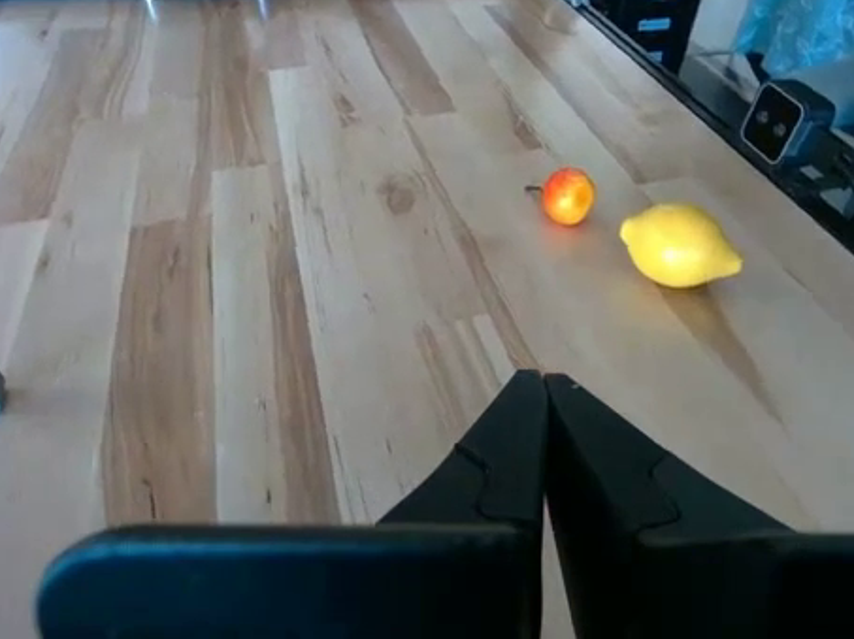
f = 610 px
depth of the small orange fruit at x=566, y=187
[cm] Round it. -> 36
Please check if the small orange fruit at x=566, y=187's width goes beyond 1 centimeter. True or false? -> true
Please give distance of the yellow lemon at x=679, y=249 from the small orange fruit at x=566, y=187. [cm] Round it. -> 8
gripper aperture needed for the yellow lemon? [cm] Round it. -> 5
